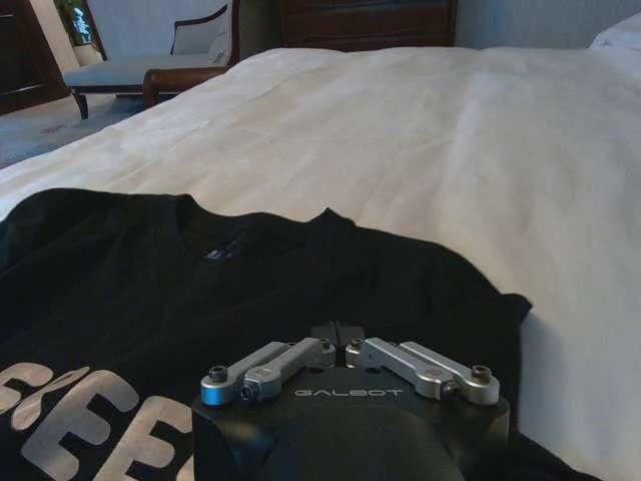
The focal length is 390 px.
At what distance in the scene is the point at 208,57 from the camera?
2961 mm

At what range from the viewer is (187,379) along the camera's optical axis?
24.0 centimetres

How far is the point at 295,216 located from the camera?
386 millimetres

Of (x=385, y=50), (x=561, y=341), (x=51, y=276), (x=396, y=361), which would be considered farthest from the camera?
(x=385, y=50)

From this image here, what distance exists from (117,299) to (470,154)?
39.6 centimetres

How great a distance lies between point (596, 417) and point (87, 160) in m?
0.661

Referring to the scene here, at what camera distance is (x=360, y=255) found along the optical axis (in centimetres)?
31.6

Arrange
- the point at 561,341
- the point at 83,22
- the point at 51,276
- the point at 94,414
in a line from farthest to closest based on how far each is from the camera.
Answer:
1. the point at 83,22
2. the point at 51,276
3. the point at 561,341
4. the point at 94,414

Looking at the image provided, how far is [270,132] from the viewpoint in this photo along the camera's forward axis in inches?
23.43

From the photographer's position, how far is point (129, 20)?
3.523 meters

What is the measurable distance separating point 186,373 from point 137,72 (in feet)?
10.925

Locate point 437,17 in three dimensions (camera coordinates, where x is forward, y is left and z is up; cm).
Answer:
(235.1, -72.8, 136.7)

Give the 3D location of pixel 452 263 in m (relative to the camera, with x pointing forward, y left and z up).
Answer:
(0.290, -0.100, -0.014)

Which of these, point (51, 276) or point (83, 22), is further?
point (83, 22)

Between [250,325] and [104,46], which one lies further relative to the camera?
[104,46]

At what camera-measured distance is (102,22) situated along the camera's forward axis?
142.52 inches

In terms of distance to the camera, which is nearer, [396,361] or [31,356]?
[396,361]

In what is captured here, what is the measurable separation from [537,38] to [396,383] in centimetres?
325.4

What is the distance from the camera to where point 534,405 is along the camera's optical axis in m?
0.218

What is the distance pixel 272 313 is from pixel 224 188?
0.221 metres

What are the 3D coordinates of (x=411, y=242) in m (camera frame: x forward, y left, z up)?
(0.318, -0.077, 0.001)

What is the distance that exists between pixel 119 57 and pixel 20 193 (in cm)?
400.5

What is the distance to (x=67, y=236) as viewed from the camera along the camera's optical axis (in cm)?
33.9
